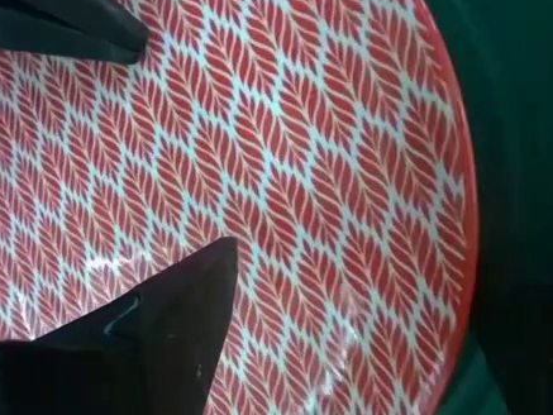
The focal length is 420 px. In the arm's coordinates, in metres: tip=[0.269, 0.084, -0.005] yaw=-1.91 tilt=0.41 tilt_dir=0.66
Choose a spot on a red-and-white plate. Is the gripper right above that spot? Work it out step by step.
Red-and-white plate: at (277, 137)
Where the gripper would land: (363, 256)
Gap right in the picture: about -0.024 m
Gap up in the picture: about 0.031 m
Picture right, in the arm's axes = (cos(yaw), sin(yaw)) = (cos(-1.91), sin(-1.91)) = (-0.333, -0.943)
Picture up, in the arm's axes = (-sin(yaw), cos(yaw)) = (0.943, -0.333)
Move = gap right * picture right + gap up * picture up = -0.024 * (-0.333, -0.943) + 0.031 * (0.943, -0.333) = (0.037, 0.012) m
Goal = tip + move = (0.269, 0.084) + (0.037, 0.012) = (0.306, 0.096) m
Distance to move = sqrt(0.037^2 + 0.012^2) = 0.039 m
Lined up (within 0.02 m)? 0.039 >= 0.02, so no
